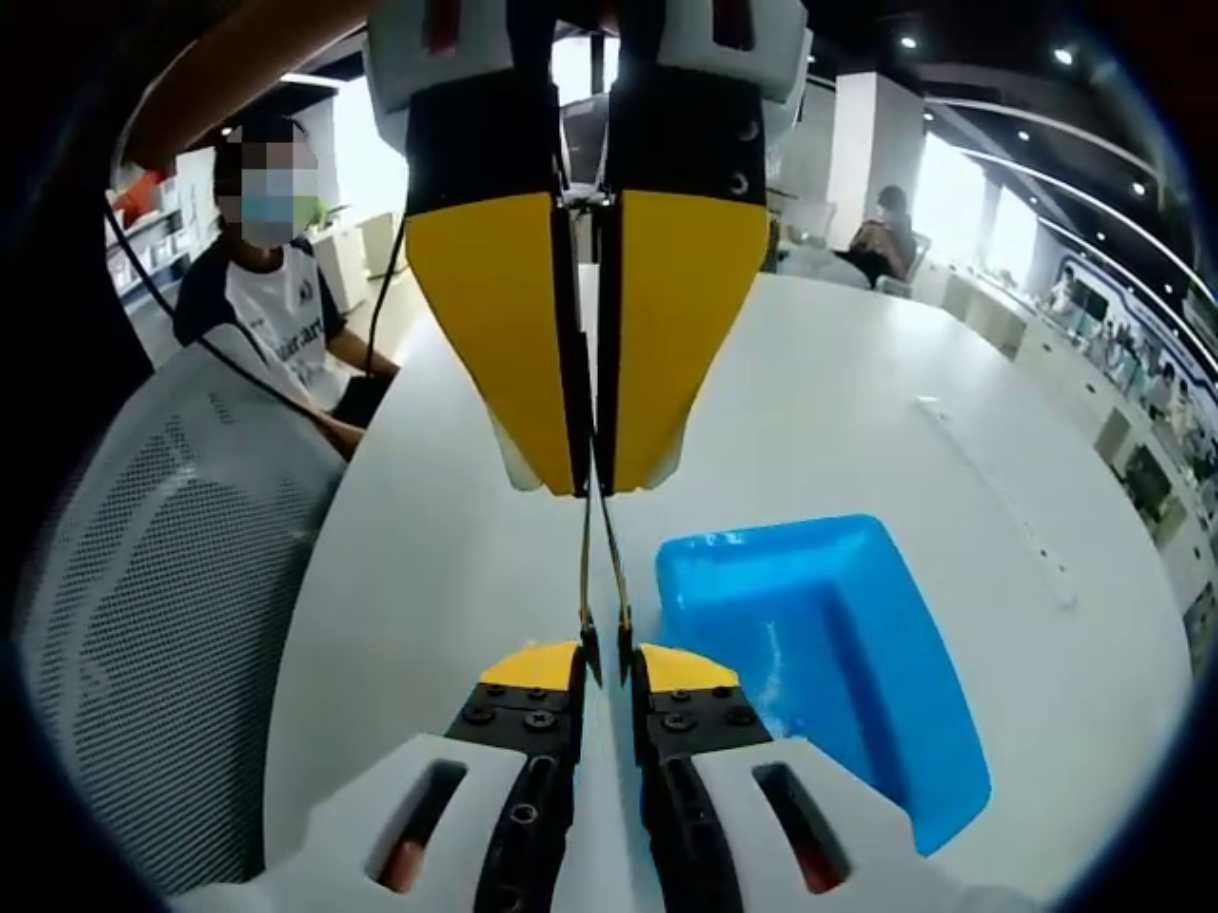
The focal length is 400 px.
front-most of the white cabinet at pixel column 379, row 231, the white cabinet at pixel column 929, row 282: The white cabinet at pixel column 929, row 282.
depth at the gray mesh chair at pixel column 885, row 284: 61.6 inches.
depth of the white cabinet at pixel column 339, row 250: 86.3 inches.
